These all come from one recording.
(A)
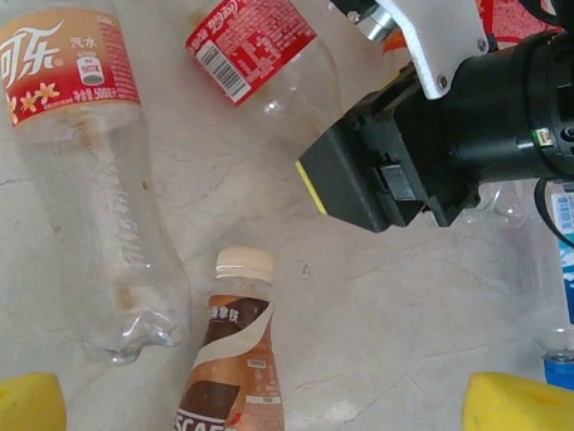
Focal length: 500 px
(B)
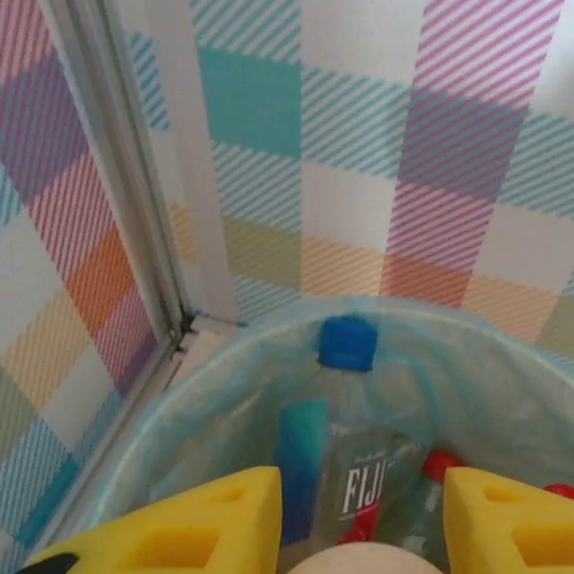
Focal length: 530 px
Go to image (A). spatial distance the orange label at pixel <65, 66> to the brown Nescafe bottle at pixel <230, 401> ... 17.5 cm
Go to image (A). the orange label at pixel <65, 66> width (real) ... 5.8 cm
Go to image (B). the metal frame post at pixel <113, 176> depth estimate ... 49.4 cm
